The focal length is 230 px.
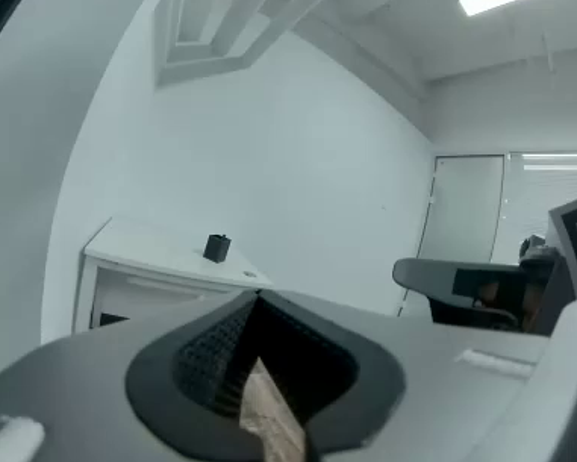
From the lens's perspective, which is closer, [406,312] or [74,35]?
[74,35]

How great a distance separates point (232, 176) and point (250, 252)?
549 mm

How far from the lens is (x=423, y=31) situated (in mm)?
1883

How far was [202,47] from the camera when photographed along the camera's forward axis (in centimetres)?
110.4

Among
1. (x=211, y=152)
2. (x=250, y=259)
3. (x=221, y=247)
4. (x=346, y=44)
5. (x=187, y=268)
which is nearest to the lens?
(x=187, y=268)

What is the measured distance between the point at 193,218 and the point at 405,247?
7.857 ft

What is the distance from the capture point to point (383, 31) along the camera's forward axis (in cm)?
205.9

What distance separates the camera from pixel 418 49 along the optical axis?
7.226 ft

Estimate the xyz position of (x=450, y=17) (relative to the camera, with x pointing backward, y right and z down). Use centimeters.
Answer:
(-155.0, 187.1, -217.4)

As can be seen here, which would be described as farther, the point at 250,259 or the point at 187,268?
the point at 250,259

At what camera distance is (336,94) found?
5.652ft

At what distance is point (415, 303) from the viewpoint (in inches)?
109.24

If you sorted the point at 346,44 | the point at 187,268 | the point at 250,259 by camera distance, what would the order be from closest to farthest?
the point at 187,268
the point at 250,259
the point at 346,44

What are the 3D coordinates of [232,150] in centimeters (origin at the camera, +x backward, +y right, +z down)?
(-138.4, -36.2, -51.7)

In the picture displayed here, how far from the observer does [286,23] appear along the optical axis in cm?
86.9

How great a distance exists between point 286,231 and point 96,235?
48.79 inches

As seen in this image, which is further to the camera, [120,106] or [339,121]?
[339,121]

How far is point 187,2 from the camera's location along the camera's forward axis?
2.346 feet

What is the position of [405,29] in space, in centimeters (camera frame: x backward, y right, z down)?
(-195.0, 149.5, -231.3)

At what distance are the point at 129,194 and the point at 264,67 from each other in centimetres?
125.8

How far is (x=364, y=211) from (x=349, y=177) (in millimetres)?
382

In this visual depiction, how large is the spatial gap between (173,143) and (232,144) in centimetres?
38.0

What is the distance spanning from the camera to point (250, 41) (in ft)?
4.101
